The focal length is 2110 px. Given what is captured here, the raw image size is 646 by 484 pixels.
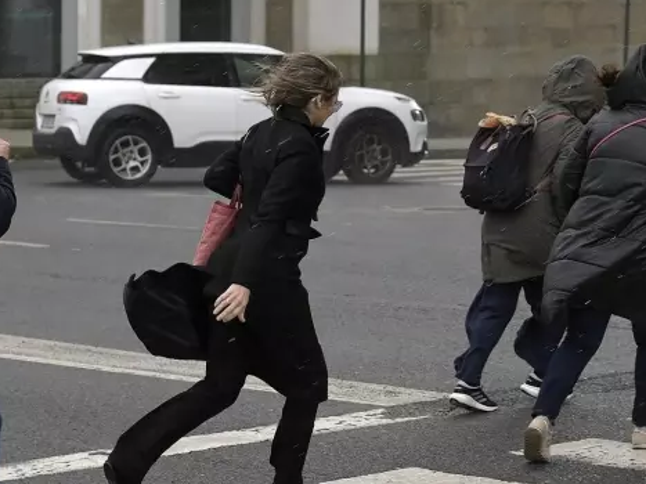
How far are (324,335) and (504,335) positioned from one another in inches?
38.9

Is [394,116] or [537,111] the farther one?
[394,116]

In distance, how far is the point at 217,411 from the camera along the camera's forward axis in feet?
23.0

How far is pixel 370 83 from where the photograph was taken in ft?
108

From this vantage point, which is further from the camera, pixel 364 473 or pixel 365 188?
pixel 365 188

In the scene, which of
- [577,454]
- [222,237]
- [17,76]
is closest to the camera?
[222,237]

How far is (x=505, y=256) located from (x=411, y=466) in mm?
1492

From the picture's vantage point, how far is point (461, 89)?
3419 cm

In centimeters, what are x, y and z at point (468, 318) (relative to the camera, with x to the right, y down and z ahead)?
(65, 34, 946)

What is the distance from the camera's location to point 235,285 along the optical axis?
6.71 metres

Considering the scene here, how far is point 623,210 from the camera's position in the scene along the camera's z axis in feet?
26.4

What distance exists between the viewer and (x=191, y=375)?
1012 centimetres

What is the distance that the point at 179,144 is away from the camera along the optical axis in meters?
22.9

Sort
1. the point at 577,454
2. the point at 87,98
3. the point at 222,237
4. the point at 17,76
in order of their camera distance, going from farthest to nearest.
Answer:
the point at 17,76, the point at 87,98, the point at 577,454, the point at 222,237

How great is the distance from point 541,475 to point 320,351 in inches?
50.0

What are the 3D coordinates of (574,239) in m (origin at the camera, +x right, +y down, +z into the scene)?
(0.97, -0.01, 8.13)

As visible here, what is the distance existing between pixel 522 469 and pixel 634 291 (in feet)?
2.66

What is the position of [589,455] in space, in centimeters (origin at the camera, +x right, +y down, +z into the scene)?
(104, 83, 826)

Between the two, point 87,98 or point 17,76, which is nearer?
point 87,98

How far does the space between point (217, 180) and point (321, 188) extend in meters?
0.36

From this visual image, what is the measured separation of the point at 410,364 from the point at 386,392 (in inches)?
32.6

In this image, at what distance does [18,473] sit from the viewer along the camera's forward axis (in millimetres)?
7762

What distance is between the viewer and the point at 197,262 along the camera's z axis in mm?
6954
